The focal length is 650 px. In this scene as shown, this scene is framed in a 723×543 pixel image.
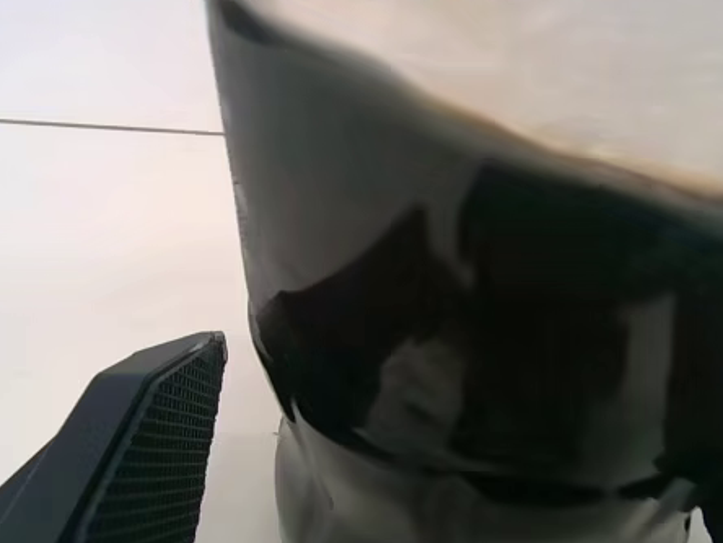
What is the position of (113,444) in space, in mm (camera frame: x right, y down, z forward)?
(-26, 18, 67)

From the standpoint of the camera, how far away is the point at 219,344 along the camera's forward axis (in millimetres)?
101

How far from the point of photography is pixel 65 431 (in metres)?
0.07

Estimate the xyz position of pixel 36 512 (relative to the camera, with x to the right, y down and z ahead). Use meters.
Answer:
(-0.030, 0.022, 0.060)

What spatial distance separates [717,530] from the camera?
81mm

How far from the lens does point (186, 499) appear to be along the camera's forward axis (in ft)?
0.27

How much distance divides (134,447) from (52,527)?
12 millimetres

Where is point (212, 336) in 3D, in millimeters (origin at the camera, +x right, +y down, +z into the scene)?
(-23, 10, 100)

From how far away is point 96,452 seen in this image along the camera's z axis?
0.07 m

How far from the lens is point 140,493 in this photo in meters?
0.07

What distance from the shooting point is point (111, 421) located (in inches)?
2.71

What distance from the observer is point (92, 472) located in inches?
2.47

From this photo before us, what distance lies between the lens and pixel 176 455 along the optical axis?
0.08m
